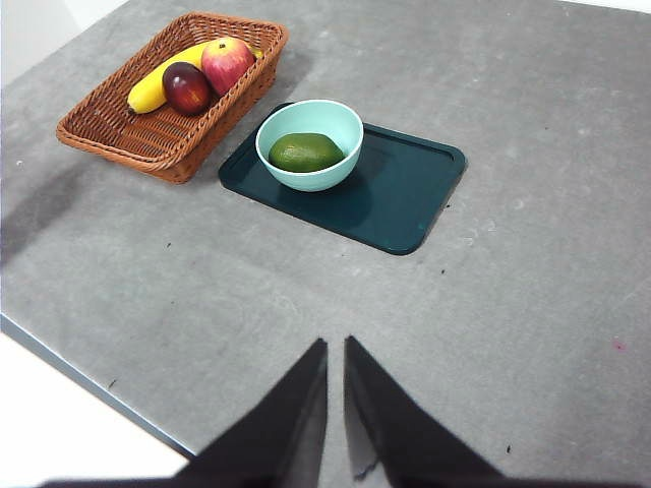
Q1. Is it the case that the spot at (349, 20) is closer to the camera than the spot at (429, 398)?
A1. No.

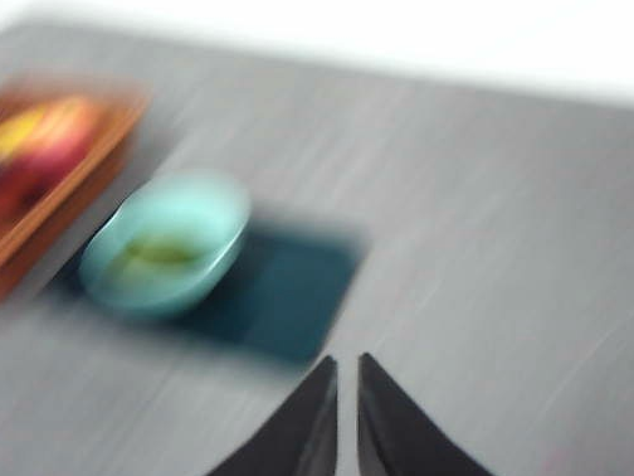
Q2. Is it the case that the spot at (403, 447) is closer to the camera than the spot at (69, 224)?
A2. Yes.

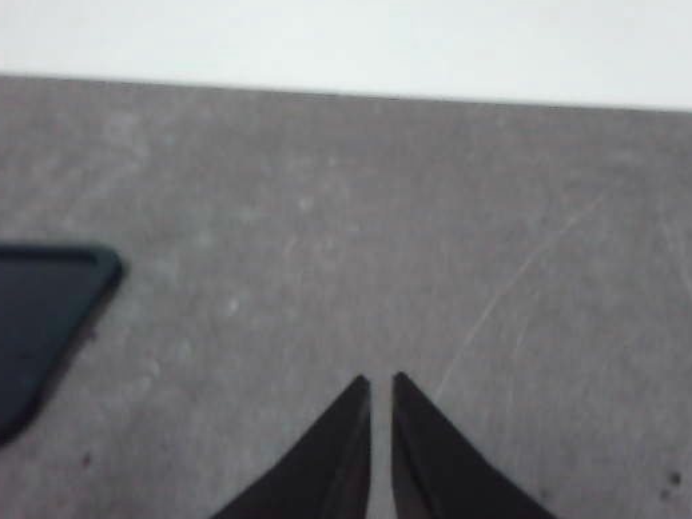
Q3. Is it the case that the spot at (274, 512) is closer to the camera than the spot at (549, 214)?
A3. Yes.

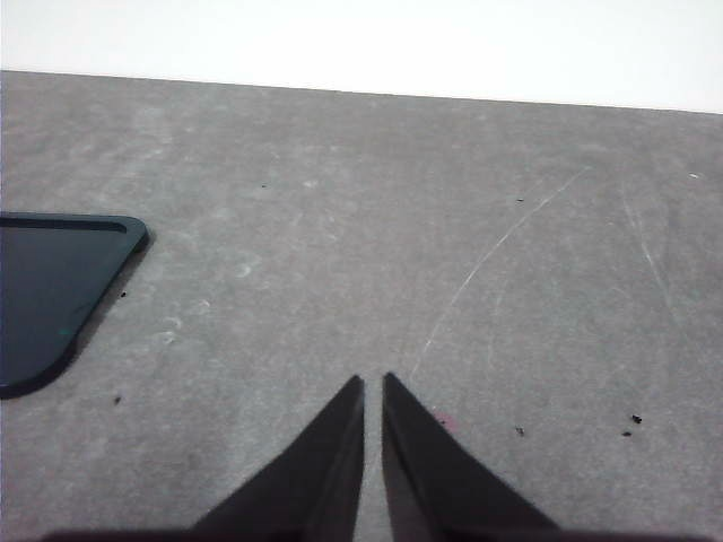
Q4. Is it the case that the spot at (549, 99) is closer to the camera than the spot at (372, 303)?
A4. No.

